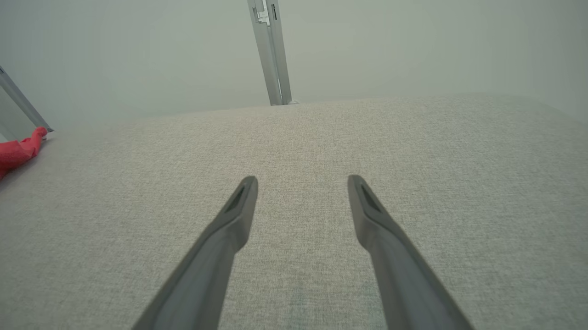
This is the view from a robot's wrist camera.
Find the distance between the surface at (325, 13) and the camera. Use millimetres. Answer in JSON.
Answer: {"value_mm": 563}
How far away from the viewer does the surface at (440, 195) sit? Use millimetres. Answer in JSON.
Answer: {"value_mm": 196}
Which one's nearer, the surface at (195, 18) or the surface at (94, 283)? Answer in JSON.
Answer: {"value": "surface at (94, 283)"}
